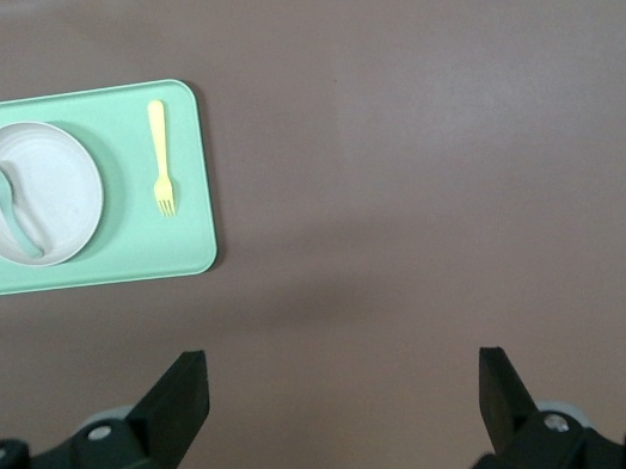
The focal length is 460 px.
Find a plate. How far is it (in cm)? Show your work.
Position in the image: (51, 171)
Endpoints: (45, 123), (45, 265)
Apparent size = 265 - 123 = 142 px
Real size ≈ 19.5 cm
Distance = focal length × real size / apparent size = 460 × 19.5 / 142 = 63.2 cm
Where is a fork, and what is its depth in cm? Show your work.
Position in the image: (163, 186)
Endpoints: (153, 100), (166, 215)
Apparent size = √((166 - 153)² + (215 - 100)²) = 116 px
Real size ≈ 15.6 cm
Distance = focal length × real size / apparent size = 460 × 15.6 / 116 = 61.9 cm
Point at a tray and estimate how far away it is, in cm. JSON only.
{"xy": [136, 245], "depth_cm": 63.5}
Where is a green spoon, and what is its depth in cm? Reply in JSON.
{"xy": [1, 191], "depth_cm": 62.4}
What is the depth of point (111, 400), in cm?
65.7
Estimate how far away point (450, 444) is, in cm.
63.0
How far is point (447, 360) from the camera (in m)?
0.62
